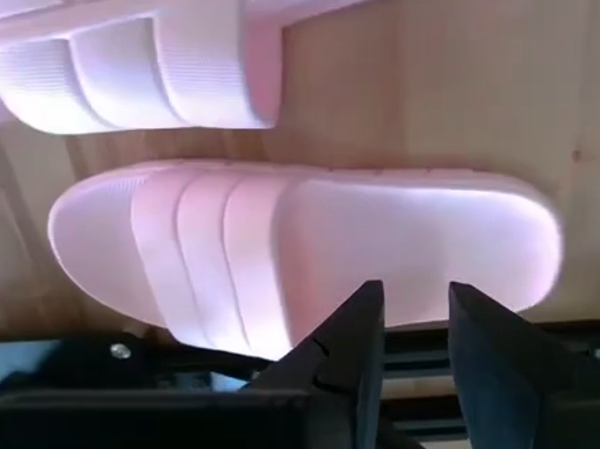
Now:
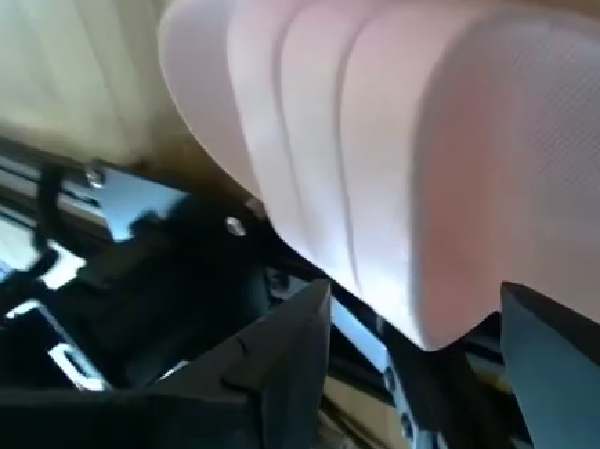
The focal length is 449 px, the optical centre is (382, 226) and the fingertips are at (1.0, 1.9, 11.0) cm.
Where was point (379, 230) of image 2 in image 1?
[256, 302]
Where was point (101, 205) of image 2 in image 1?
out of view
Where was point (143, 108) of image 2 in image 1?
out of view
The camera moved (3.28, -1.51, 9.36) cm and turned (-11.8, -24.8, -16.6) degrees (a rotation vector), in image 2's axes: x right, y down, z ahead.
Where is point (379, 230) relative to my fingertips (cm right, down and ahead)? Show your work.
In image 1: (256, 302)
Lens distortion: small
With the camera's turn undone = (256, 302) rotated by (11.8, 24.8, 16.6) degrees = (450, 198)
Disparity in x = 450 - 379 = 71 px
Pixels from centre = 450 - 382 = 68 px
Depth = (focal length * move right - pixels from centre * move ahead) / disparity = (449 * 3.28 - 68 * 9.36) / 71 = (1472.72 - 636.48) / 71 = 836.24 / 71 = 11.8 cm
Right of the camera = (x - centre x) * depth / focal length = (379 - 382) * 11.8 / 449 = -0.1 cm
Down from the camera = (y - centre y) * depth / focal length = (230 - 226) * 11.8 / 449 = 0.1 cm
Offset = (right, down, depth) - fingertips = (-0.1, 0.1, 11.8) - (1.0, 1.9, 11.0) = (-1.1, -1.8, 0.8) cm
Between the fingers? maybe
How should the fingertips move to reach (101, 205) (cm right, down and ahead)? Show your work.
In image 1: out of view, so can't triangulate
Depth ~ 26.2 cm
Right of the camera ~ -16.6 cm
Down from the camera ~ -1.3 cm
Offset = (right, down, depth) - fingertips = (-16.6, -1.3, 26.2) - (1.0, 1.9, 11.0) = (-17.6, -3.2, 15.2) cm
Between the fingers? no
